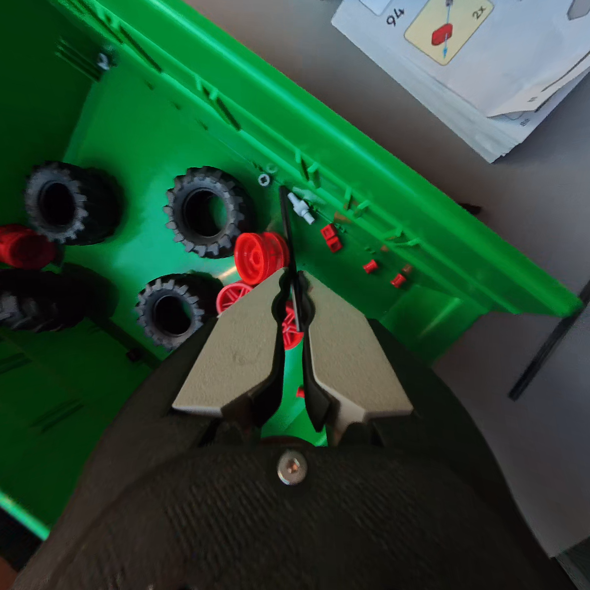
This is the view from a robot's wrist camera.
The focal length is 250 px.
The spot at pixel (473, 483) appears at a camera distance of 5.1cm.
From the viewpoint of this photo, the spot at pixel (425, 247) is 8.9cm away.
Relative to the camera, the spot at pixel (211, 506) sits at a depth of 4.5cm.
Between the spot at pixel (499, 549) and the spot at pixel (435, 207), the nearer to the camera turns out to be the spot at pixel (499, 549).
